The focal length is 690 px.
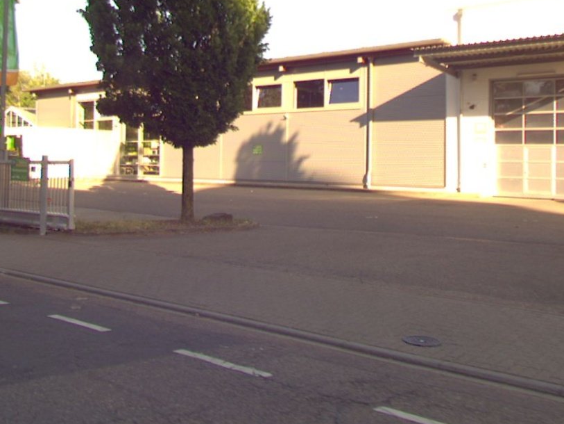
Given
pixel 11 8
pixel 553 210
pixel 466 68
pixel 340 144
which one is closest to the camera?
pixel 11 8

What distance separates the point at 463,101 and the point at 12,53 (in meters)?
19.6

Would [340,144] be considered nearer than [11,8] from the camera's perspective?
No

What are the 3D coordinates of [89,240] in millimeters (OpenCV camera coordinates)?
(-3539, 508, 12772)

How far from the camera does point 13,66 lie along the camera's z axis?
17404 millimetres

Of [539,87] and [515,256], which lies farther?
[539,87]

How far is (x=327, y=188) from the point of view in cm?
3318

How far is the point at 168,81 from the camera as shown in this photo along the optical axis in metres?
15.6

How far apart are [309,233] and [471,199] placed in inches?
512

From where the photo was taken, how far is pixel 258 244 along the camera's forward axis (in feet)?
42.0

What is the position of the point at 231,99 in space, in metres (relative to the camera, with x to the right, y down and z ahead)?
(-1.21, -2.61, 16.43)

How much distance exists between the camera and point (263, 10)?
17277 mm

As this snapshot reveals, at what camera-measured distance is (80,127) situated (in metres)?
49.9

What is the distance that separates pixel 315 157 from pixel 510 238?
2154 cm

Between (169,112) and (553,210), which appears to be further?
(553,210)

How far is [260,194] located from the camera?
2980 cm

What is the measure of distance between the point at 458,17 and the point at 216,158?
648 inches

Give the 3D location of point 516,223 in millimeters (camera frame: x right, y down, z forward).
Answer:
(5856, 254, 17515)

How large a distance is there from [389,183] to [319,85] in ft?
28.1

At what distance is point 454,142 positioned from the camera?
100ft

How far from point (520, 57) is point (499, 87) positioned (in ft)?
5.55

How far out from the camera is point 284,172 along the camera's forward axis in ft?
121

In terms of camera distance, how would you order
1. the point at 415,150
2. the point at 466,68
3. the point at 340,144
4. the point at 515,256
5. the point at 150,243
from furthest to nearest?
the point at 340,144 → the point at 415,150 → the point at 466,68 → the point at 150,243 → the point at 515,256
